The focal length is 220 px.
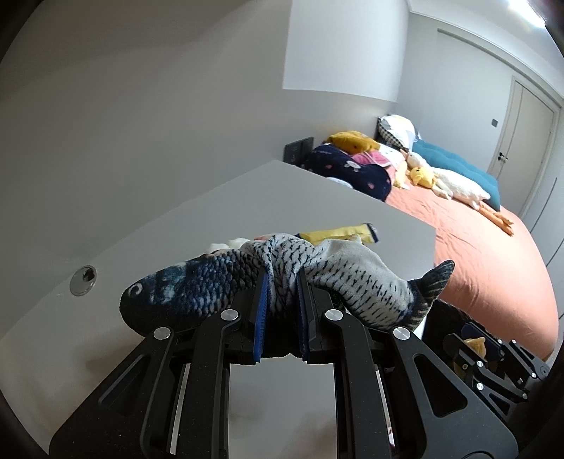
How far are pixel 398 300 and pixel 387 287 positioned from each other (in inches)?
0.44

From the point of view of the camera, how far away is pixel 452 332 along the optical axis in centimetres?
32.6

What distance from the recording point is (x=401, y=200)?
3.615ft

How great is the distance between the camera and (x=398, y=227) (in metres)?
0.429

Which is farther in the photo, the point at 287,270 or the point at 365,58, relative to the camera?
the point at 365,58

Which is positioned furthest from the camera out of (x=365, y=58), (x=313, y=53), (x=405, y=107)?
(x=405, y=107)

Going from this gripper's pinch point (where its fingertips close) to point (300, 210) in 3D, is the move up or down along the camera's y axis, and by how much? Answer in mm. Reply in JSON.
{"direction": "up", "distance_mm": 64}

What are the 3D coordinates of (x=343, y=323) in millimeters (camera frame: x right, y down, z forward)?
(22, 37, 73)

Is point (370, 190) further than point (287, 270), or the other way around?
point (370, 190)

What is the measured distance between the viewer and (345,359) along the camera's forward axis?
57 mm

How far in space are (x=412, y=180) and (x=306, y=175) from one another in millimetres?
1162

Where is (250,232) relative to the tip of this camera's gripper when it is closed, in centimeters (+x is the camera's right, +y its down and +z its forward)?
(-5.9, -2.1, 24.7)

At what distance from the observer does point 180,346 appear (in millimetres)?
66

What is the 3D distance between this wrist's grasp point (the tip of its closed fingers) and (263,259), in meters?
0.024

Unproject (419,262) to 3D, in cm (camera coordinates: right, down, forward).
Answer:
(25.8, 7.1, 35.2)

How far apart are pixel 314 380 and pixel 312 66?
2.522 feet

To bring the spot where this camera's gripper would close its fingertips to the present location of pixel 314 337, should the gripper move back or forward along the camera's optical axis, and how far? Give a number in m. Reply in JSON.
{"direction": "back", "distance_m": 0.061}

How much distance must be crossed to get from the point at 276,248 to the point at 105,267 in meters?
0.330

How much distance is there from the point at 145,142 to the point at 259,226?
0.256 meters

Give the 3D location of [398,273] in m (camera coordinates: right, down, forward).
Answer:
(0.196, 0.082, 0.328)

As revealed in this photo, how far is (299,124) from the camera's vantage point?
65.3 centimetres

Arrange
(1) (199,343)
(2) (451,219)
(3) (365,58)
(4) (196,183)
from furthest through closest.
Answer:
(2) (451,219) → (3) (365,58) → (4) (196,183) → (1) (199,343)

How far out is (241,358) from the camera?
6.5 centimetres

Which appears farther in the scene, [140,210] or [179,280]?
[140,210]

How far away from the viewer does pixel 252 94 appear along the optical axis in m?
0.436

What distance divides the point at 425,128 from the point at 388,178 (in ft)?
7.868

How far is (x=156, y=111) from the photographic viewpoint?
28.0 centimetres
